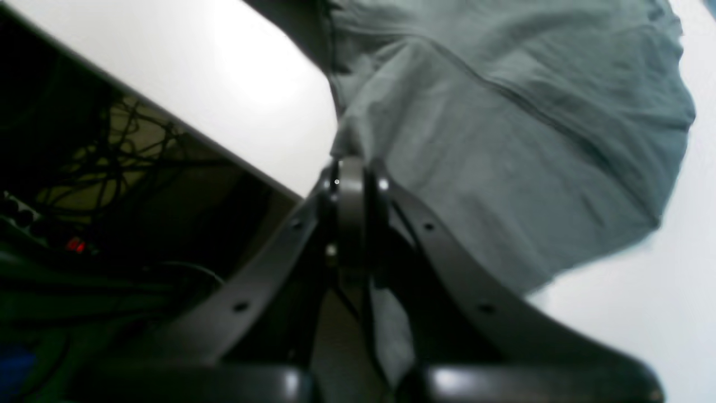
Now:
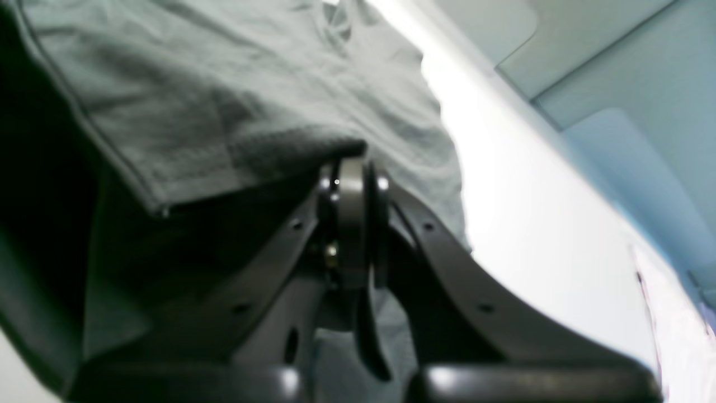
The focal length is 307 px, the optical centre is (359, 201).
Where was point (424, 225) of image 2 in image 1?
on the gripper
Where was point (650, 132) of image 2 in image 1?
out of view
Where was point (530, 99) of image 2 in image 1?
out of view
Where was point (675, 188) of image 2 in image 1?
out of view
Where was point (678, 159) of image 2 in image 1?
out of view
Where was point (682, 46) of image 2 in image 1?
out of view
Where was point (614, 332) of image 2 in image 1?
out of view
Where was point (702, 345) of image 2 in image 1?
out of view
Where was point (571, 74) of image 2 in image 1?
out of view
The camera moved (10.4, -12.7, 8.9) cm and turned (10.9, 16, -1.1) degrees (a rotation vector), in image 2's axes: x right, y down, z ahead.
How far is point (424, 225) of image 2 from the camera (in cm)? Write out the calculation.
Same point in image 1: it moves with the camera, so can't triangulate
Depth by eye ≈ 8.5 cm
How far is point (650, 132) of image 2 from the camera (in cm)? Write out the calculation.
Same point in image 1: out of view, so can't triangulate
Depth by eye ≈ 61.4 cm
